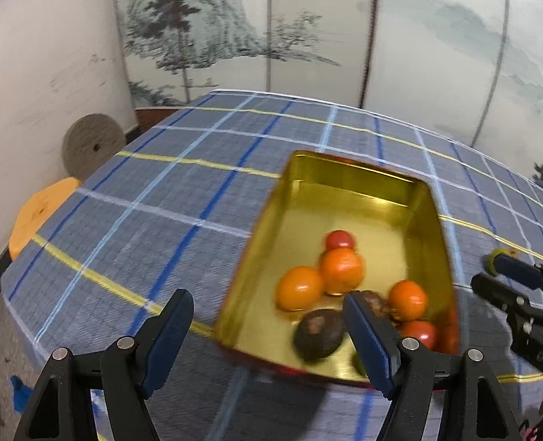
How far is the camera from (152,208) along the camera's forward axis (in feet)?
0.935

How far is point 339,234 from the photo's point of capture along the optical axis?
0.226 metres

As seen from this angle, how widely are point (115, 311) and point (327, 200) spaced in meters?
0.268

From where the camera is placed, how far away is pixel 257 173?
0.336m

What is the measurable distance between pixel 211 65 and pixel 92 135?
83.2 centimetres

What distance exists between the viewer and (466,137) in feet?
2.337

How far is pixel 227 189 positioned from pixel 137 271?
15.1 centimetres

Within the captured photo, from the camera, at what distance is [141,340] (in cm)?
6.8

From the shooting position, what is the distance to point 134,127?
60.70 inches

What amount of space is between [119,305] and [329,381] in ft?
0.640

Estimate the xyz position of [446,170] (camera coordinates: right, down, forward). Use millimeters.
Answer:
(334, -97, 378)

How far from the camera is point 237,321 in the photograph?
0.618ft

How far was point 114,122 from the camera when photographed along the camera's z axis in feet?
4.180

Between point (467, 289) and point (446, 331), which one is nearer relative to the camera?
point (446, 331)

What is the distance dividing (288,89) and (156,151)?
33.28 inches

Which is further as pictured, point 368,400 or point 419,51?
point 419,51

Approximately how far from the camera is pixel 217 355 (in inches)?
6.78

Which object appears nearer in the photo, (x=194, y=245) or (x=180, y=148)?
(x=194, y=245)

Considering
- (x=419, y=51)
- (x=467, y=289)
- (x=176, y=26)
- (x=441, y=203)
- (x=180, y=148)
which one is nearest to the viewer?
(x=467, y=289)

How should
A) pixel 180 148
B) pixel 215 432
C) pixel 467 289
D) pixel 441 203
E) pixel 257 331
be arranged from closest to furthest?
1. pixel 215 432
2. pixel 257 331
3. pixel 467 289
4. pixel 441 203
5. pixel 180 148

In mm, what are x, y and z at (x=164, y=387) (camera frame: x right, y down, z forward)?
(-83, 130, 147)

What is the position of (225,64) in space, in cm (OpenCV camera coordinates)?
(-23.0, -79.9, 106.4)
